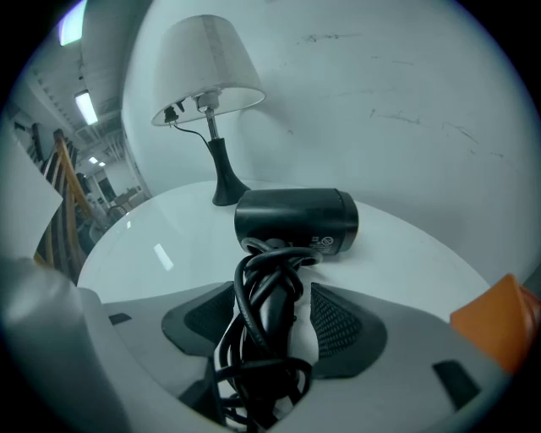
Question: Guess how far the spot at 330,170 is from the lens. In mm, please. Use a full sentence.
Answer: In this image, the depth of the spot at 330,170 is roughly 248 mm.

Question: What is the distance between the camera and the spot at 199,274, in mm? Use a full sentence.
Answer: Along the camera's viewing axis, the spot at 199,274 is 160 mm out.

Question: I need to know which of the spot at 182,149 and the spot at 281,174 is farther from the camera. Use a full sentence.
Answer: Out of the spot at 182,149 and the spot at 281,174, the one further from the camera is the spot at 182,149.

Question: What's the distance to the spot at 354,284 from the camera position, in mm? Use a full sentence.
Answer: The camera sees the spot at 354,284 at a depth of 118 mm.

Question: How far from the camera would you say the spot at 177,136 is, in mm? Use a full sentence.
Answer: The picture puts the spot at 177,136 at a depth of 493 mm.

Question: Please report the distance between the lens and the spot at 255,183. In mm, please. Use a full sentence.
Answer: The camera is separated from the spot at 255,183 by 368 mm.

